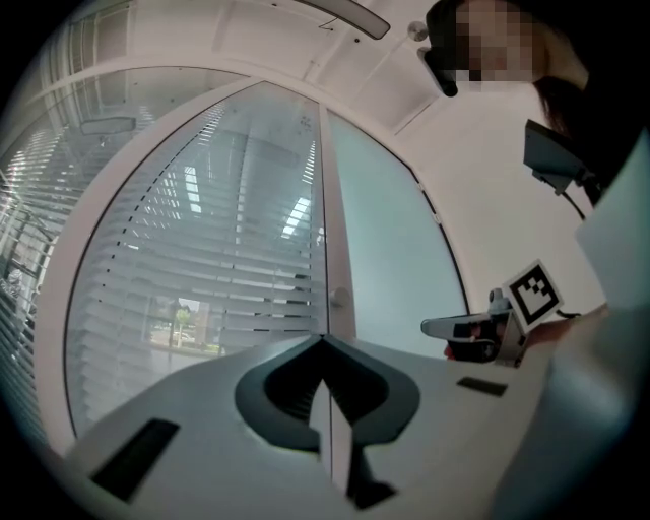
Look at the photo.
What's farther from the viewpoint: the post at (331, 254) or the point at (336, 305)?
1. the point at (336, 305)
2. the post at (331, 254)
2
